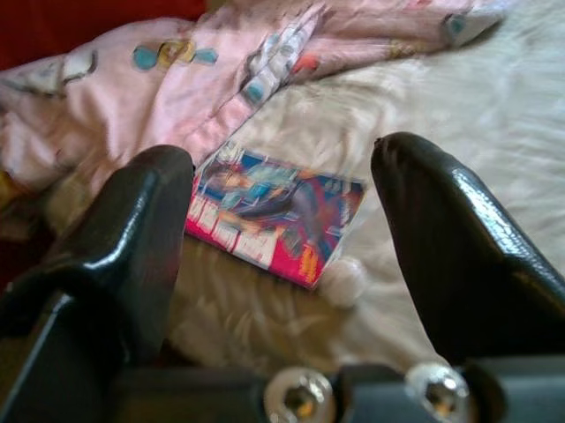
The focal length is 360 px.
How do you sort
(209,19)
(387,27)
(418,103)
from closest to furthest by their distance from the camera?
1. (418,103)
2. (387,27)
3. (209,19)

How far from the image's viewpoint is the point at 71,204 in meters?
0.53

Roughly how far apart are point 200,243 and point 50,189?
0.963ft

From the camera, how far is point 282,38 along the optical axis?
25.91 inches

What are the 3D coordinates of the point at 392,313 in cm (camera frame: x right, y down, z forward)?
(11.4, 10.4, 34.6)

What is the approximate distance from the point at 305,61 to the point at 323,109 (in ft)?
0.43

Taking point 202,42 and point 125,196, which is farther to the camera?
point 202,42

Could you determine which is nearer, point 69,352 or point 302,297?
point 69,352

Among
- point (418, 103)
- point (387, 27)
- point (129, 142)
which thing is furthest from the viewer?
point (387, 27)

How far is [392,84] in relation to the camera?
2.066 feet

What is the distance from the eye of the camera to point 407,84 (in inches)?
24.70

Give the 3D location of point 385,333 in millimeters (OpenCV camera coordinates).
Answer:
(104, 120, 335)

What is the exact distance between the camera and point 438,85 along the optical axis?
0.62 metres

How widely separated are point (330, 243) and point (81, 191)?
38.0 centimetres

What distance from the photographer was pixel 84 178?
52.8cm

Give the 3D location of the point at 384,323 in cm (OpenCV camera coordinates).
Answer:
(10.4, 11.3, 34.0)

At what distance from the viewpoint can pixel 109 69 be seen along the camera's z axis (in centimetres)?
60.7

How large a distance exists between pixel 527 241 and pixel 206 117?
554mm

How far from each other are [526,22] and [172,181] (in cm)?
97.7

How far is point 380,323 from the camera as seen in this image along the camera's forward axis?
341 millimetres

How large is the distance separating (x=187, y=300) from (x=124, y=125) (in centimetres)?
29.1

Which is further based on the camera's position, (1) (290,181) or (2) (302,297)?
(1) (290,181)

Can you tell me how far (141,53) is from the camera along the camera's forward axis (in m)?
0.64
